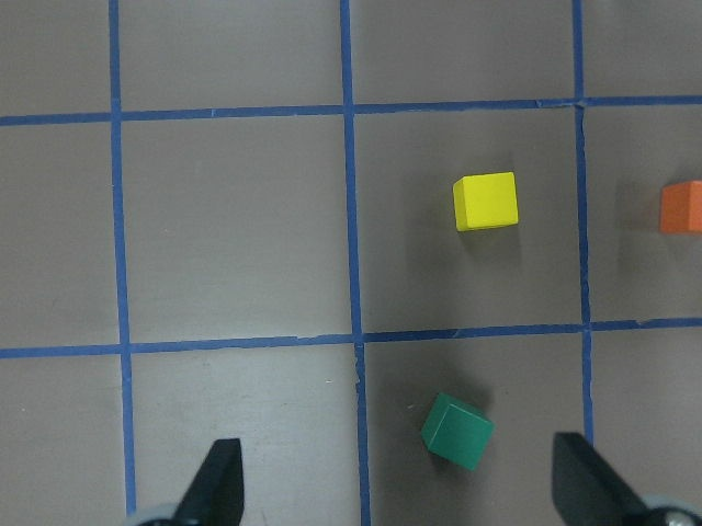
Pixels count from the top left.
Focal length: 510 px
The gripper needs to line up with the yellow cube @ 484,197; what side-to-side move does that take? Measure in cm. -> Right by 10.9 centimetres.
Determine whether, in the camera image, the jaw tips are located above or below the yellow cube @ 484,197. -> Below.
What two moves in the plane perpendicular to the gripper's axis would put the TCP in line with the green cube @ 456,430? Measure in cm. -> Right by 8.2 centimetres, down by 13.4 centimetres.
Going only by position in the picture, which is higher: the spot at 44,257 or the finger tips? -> The spot at 44,257.
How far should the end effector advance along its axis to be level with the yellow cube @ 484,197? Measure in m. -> About 0.335 metres.
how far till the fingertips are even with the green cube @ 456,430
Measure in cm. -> About 30.8 centimetres.
